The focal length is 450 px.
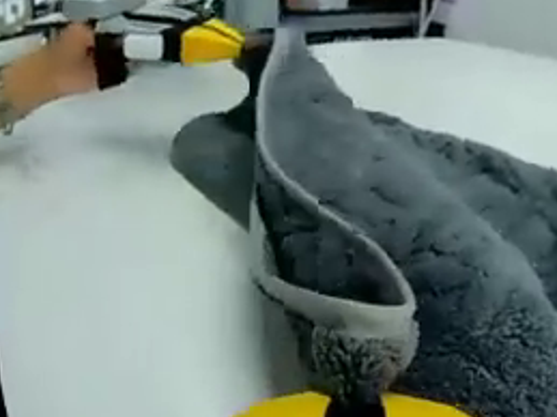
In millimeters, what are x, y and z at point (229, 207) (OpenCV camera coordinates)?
(-32, -1, 295)

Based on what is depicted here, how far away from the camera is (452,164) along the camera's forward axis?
0.286 m

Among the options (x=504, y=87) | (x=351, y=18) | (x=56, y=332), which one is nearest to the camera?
(x=56, y=332)

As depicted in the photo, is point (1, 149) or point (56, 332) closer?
point (56, 332)

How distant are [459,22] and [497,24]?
0.864 ft

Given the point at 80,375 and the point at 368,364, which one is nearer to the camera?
the point at 368,364

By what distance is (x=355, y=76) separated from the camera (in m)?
0.681

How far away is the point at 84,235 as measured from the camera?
270mm

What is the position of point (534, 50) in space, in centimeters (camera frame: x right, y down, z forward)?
(154.1, -96.6, 233.4)

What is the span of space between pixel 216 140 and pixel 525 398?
285 millimetres

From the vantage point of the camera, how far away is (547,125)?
44.2 cm

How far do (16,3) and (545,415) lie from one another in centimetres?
688.3

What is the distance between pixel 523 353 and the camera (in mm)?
129

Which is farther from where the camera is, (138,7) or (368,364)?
(138,7)

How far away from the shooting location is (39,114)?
0.565 m

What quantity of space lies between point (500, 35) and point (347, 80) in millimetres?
2365

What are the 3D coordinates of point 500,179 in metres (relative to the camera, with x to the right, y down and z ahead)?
(0.134, -0.017, 0.253)

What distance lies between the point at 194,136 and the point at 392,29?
104.99 inches

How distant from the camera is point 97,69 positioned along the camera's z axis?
0.390 meters

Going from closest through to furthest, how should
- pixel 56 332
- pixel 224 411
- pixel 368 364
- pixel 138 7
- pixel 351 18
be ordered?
1. pixel 368 364
2. pixel 224 411
3. pixel 56 332
4. pixel 138 7
5. pixel 351 18

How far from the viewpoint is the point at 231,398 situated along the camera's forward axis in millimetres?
158

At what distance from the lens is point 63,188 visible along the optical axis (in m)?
0.338

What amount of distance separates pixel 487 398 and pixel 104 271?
0.195 metres
